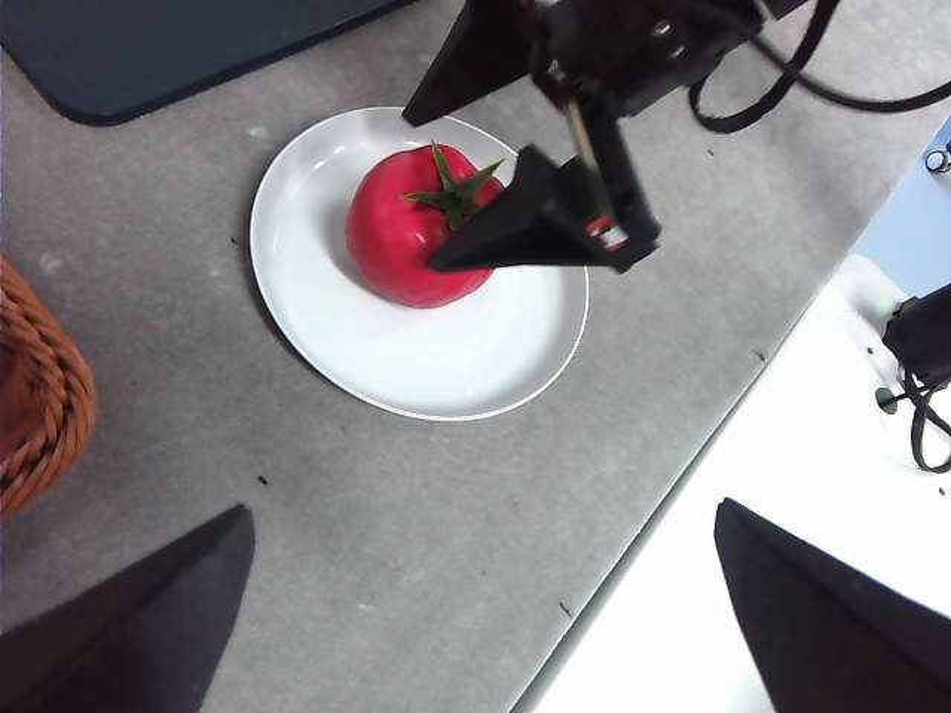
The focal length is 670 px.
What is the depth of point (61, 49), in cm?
33.8
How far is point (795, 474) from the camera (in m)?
0.424
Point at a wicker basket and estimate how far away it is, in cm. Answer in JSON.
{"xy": [48, 392], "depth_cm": 23.0}
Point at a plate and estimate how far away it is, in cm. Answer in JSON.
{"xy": [467, 360], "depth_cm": 36.3}
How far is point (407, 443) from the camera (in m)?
0.338
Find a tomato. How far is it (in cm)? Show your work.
Location: (397, 226)
Endpoints: (411, 305), (431, 146)
Span in pixels = √((431 − 411)² + (305 − 146)²) = 160 px
Actual span ≈ 7.9 cm
Distance = focal length × actual span ÷ span in pixels = 670 × 7.9 ÷ 160 = 33.1 cm
